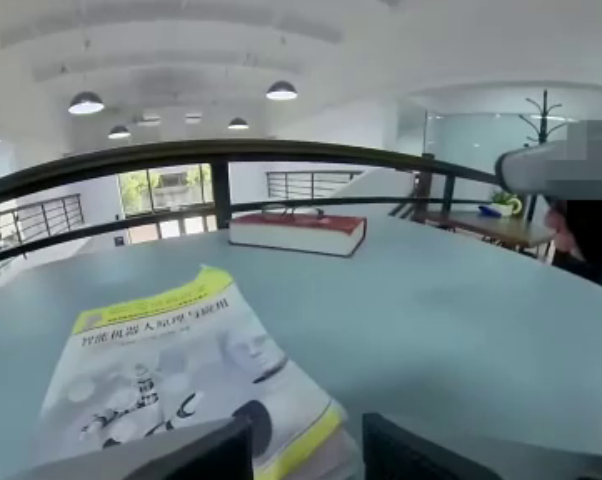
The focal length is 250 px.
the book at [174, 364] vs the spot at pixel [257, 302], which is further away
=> spot at pixel [257, 302]
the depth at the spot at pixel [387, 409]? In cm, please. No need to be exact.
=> 15
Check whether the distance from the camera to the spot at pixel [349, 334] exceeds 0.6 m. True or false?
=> false
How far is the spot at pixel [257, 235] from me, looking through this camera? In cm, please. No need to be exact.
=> 52
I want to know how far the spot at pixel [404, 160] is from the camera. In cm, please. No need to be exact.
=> 123
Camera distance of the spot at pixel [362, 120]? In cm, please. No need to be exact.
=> 468
